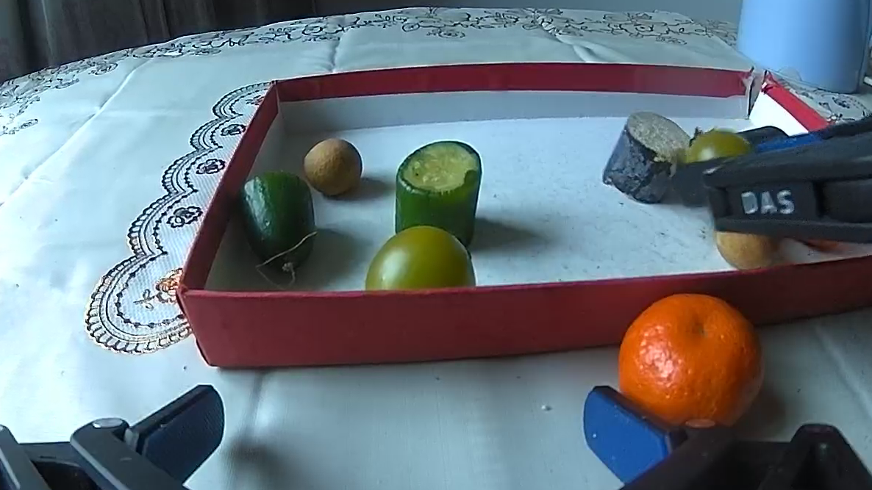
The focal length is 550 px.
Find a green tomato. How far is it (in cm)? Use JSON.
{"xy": [421, 257], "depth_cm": 16.4}
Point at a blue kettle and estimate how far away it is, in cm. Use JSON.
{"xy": [809, 21], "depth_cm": 38.2}
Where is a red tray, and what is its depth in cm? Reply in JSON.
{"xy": [242, 326], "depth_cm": 16.0}
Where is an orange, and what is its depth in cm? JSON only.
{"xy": [691, 356], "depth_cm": 12.8}
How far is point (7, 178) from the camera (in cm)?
31.4
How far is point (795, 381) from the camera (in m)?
0.152
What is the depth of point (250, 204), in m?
0.204
